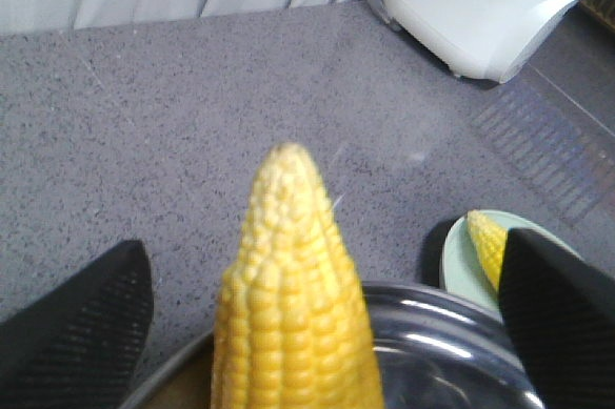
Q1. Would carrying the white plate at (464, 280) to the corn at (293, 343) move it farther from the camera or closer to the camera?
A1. Closer

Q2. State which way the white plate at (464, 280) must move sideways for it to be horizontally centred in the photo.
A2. Left

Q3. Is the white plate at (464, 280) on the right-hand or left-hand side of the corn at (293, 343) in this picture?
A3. Right

